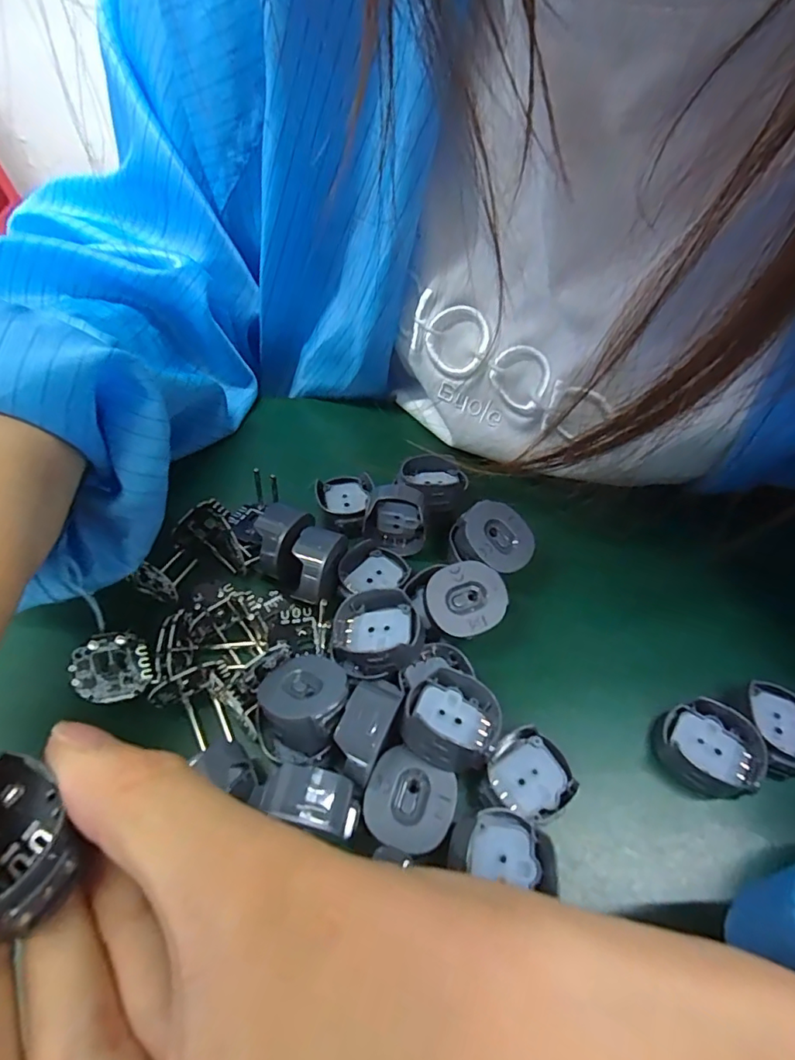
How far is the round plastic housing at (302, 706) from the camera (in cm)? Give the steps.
Endpoints: (308, 655), (309, 757)
Real size ~ 3.1 cm
Size in the image = sqrt((309 - 308)**2 + (757 - 655)**2) = 102 px
Focal length ~ 520 px
Distance = focal length * real size / size in the image = 520 * 3.1 / 102 = 15.8 cm
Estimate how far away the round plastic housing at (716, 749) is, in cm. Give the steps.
Endpoints: (649, 749), (767, 750)
Real size ~ 3.7 cm
Size in the image = sqrt((767 - 649)**2 + (750 - 749)**2) = 118 px
Distance = focal length * real size / size in the image = 520 * 3.7 / 118 = 16.3 cm
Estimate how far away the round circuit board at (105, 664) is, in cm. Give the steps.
Endpoints: (67, 668), (154, 668)
Real size ~ 2.8 cm
Size in the image = 154 - 67 = 87 px
Distance = focal length * real size / size in the image = 520 * 2.8 / 87 = 16.7 cm
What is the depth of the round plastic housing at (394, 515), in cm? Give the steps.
Endpoints: (400, 481), (400, 556)
Real size ~ 2.9 cm
Size in the image = 556 - 481 = 75 px
Distance = focal length * real size / size in the image = 520 * 2.9 / 75 = 20.1 cm
